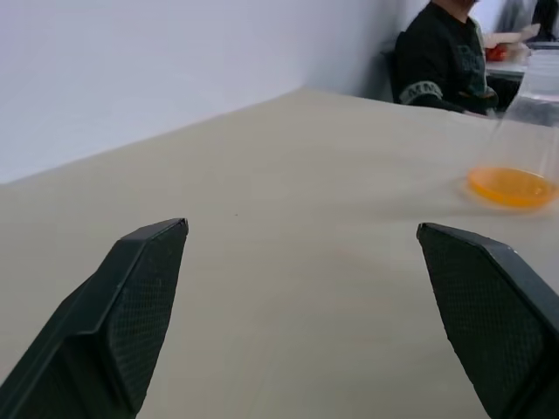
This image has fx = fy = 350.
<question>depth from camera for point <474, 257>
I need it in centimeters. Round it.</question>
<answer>approximately 8cm</answer>
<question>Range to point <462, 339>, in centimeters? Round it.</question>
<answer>approximately 8cm</answer>
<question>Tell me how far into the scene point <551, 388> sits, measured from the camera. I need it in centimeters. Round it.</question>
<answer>approximately 6cm</answer>
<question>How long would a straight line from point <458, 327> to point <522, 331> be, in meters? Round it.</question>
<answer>approximately 0.02m</answer>
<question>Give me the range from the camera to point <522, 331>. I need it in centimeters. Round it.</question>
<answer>approximately 6cm</answer>
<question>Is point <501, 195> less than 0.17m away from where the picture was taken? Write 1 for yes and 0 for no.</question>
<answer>0</answer>
